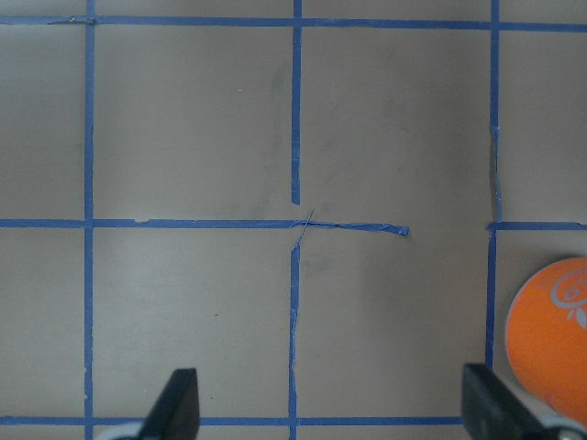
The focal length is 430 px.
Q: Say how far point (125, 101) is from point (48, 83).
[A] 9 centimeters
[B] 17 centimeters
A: A
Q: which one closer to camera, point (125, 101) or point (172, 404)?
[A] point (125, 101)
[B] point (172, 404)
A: B
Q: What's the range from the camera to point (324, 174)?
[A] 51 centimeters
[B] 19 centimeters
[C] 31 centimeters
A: A
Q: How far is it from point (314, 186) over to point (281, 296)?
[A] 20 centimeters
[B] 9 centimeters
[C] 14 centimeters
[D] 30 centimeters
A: C
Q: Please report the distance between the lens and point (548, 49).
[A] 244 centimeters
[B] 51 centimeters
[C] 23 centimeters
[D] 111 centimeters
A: B
